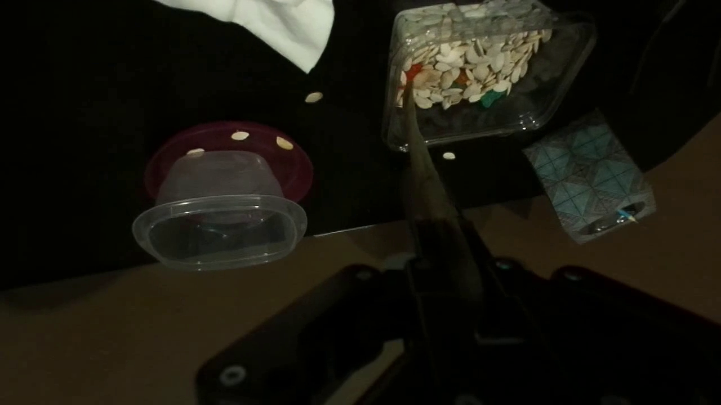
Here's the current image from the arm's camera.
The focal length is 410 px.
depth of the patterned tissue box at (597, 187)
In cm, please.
51.1
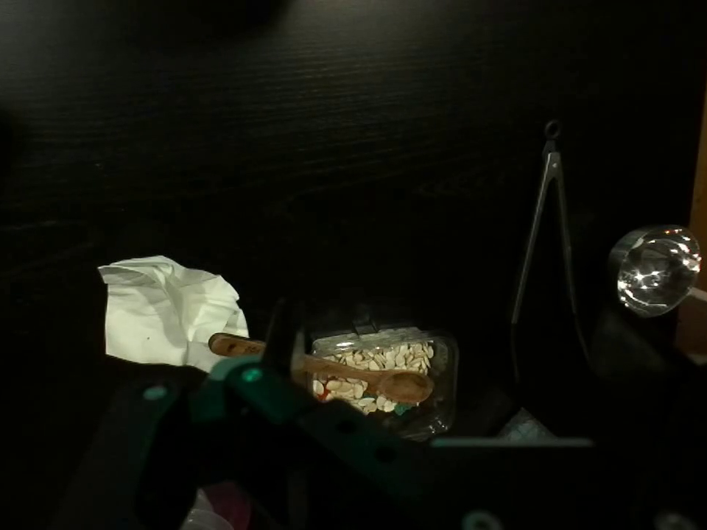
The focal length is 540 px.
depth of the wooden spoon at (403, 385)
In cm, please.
64.8
